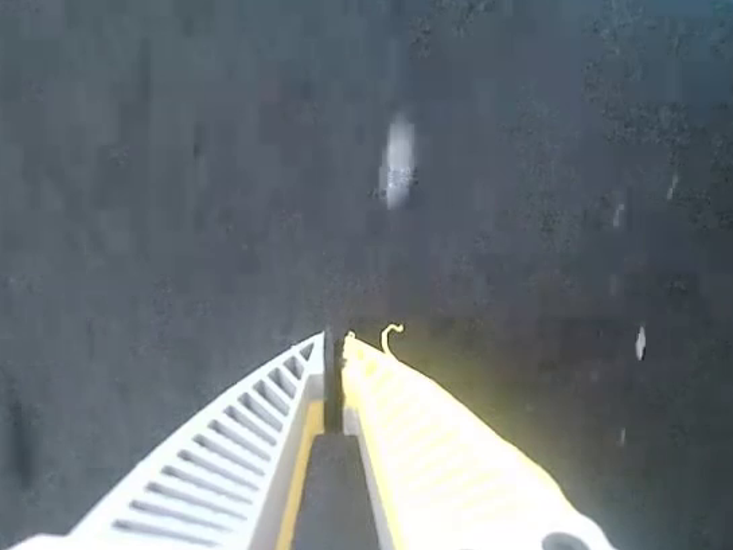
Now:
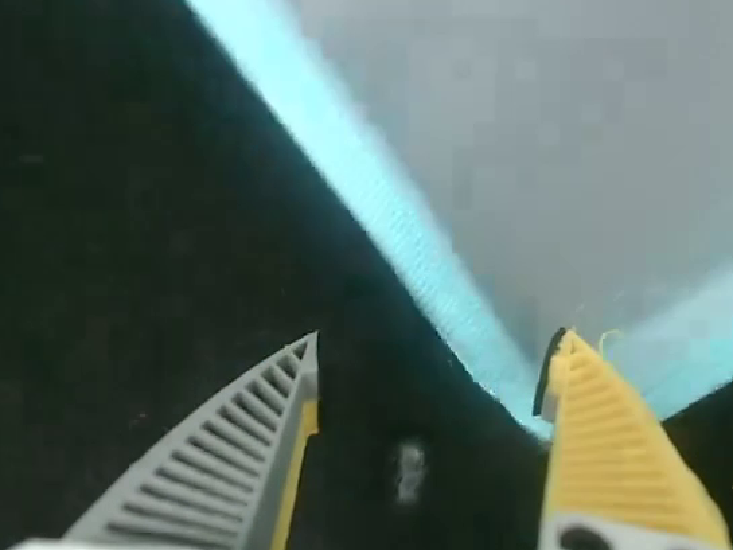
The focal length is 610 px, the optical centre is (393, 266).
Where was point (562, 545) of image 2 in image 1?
on the gripper
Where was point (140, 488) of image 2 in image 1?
on the gripper
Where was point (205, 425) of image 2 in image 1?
on the gripper
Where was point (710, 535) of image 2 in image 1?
on the gripper
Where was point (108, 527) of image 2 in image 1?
on the gripper
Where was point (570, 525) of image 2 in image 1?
on the gripper
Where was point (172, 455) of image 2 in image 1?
on the gripper
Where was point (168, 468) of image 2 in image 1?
on the gripper
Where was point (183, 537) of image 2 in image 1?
on the gripper
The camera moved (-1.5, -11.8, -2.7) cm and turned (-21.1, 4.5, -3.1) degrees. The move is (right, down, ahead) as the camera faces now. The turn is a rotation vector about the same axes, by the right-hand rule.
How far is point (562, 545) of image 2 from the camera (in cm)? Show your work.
In image 1: it moves with the camera, so can't triangulate
Depth ≈ 7.8 cm
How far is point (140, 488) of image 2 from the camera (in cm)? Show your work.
In image 1: it moves with the camera, so can't triangulate
Depth ≈ 8.7 cm
